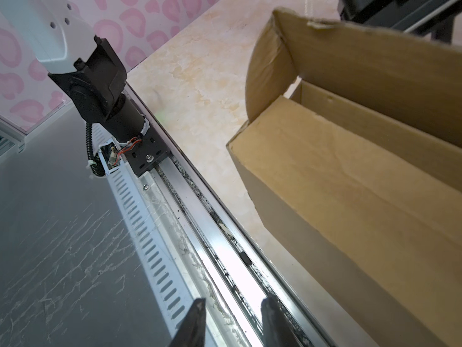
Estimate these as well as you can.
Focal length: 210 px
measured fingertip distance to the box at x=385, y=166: 0.09 meters
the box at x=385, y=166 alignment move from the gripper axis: 0.07 meters to the right, 0.05 meters up
